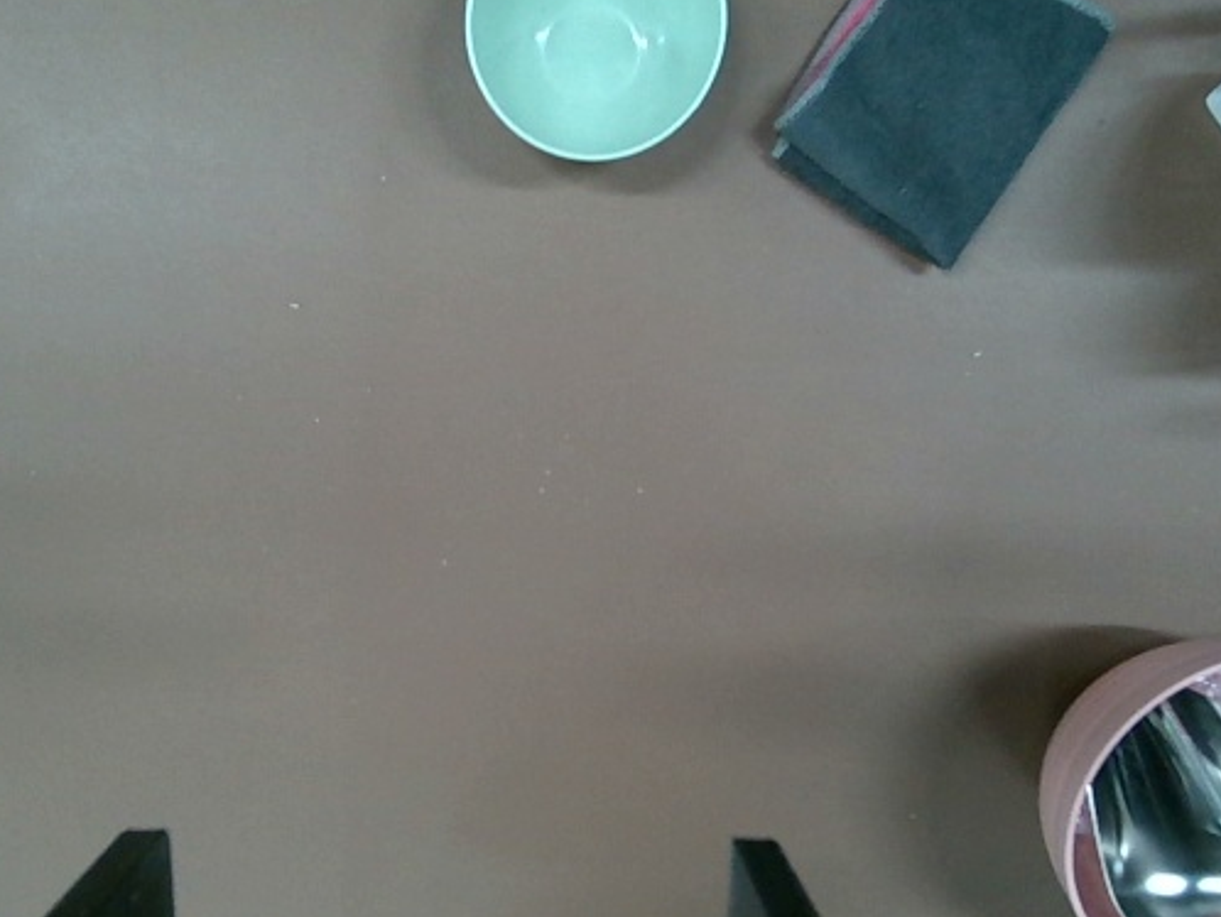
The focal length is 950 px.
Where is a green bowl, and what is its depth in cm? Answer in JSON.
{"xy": [594, 18], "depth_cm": 47.6}
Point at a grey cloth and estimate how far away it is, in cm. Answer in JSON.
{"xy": [932, 106], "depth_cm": 47.4}
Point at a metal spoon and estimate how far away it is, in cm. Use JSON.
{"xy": [1197, 839], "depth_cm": 49.6}
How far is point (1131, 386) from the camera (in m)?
0.513
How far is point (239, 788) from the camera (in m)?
0.581
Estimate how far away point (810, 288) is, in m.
0.508
